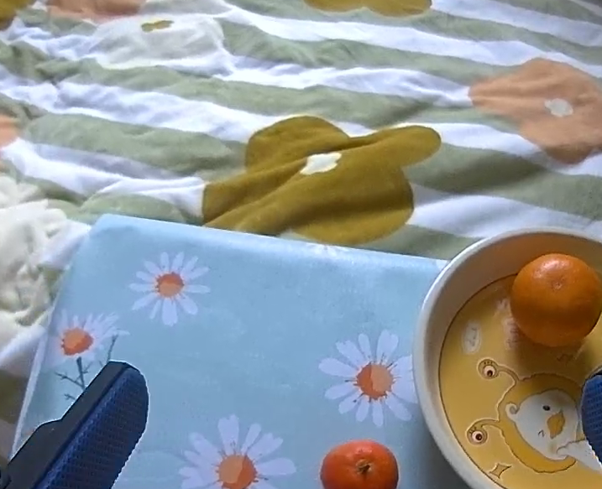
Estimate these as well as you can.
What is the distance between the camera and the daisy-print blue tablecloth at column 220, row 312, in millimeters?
Estimated at 325 mm.

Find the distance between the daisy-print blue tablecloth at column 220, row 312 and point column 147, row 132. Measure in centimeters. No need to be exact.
Looks like 47 cm.

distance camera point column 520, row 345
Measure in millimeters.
That's 297 mm.

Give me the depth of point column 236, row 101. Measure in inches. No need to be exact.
30 in, roughly.

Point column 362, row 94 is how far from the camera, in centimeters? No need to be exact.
Its depth is about 75 cm.

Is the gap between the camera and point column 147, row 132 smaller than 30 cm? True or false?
false

